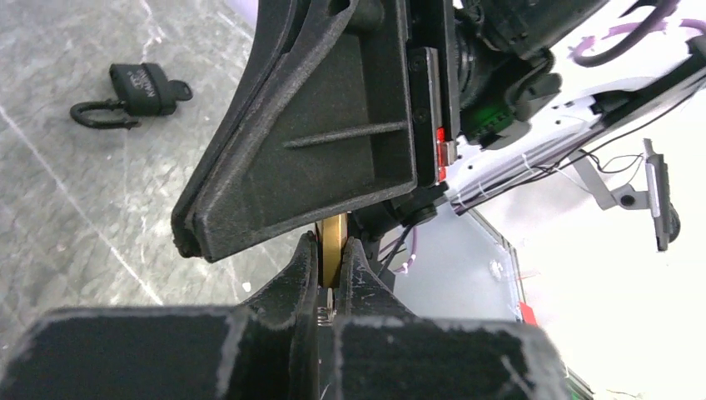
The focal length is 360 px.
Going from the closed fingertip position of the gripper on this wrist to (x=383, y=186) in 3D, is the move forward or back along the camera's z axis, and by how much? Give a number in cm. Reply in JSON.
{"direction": "back", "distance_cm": 2.4}

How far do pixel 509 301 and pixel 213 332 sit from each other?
0.884 metres

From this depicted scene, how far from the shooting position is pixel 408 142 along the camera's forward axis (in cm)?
12.6

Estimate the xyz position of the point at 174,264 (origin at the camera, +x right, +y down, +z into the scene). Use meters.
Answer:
(-0.165, 0.058, 0.333)

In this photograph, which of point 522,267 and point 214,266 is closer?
point 214,266

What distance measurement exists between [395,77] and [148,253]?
294 mm

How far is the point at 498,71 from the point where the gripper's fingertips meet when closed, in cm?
15.6

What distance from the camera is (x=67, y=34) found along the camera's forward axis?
1.213ft

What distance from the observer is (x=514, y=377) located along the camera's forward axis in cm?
3.0

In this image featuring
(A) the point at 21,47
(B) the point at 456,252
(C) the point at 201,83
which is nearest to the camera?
(A) the point at 21,47

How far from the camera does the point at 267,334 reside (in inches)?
1.61

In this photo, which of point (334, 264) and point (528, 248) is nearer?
point (334, 264)

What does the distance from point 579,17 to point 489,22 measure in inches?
1.58

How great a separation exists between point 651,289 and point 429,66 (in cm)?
99.3

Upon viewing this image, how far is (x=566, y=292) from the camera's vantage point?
96.3cm

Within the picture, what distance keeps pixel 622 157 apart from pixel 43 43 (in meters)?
0.920

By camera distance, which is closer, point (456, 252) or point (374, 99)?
point (374, 99)

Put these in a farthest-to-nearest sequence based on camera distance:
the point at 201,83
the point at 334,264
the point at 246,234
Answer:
the point at 201,83 → the point at 334,264 → the point at 246,234

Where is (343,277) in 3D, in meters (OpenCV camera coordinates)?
(-0.002, 0.021, 0.099)

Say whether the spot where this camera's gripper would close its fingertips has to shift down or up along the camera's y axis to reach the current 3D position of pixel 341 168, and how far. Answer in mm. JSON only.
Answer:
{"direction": "up", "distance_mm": 28}

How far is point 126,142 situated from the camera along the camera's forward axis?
14.12 inches

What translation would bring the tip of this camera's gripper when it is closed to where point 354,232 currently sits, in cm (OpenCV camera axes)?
(0.9, 2.6, 37.7)

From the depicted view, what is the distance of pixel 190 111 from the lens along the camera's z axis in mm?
434

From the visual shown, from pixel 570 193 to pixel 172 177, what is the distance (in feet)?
3.339

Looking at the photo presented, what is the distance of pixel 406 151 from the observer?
0.127m

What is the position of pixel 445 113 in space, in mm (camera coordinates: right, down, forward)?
(35, -33, 135)

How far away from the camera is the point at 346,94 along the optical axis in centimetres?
11.9
